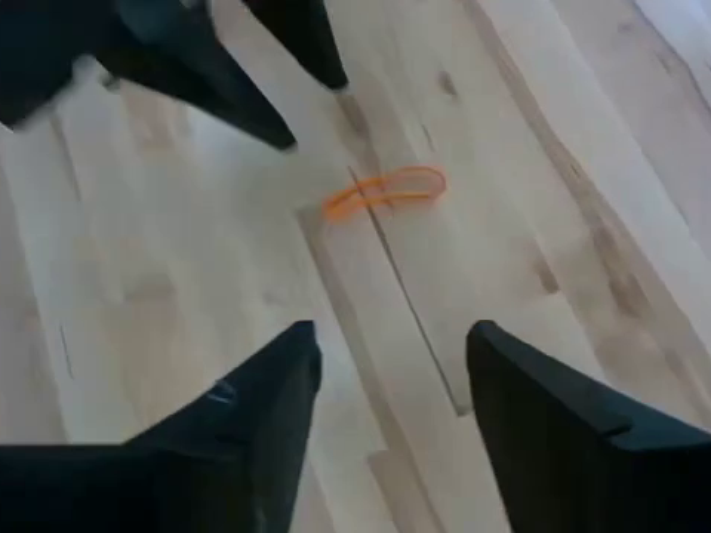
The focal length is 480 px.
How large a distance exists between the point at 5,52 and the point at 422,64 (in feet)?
0.845

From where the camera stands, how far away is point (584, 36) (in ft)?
1.074

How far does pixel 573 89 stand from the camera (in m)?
0.319

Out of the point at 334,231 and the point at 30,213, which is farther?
the point at 30,213

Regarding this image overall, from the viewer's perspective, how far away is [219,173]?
32.3 centimetres

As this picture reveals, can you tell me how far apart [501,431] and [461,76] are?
0.291 m

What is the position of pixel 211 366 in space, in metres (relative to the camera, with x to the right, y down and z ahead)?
(-0.088, 0.061, 0.293)

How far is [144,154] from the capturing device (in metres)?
0.331

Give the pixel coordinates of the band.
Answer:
(387, 194)

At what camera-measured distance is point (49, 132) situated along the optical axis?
344mm

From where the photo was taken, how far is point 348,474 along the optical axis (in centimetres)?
27.4

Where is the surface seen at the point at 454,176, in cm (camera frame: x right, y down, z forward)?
(6.3, -5.8, 31.1)

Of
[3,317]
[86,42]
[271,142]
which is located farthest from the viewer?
[3,317]

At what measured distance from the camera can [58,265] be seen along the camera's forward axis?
31.6 centimetres

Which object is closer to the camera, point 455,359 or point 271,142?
point 271,142

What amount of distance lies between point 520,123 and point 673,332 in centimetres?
15.7

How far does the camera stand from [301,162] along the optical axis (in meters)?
0.321

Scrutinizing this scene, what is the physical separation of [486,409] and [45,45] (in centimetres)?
15.1
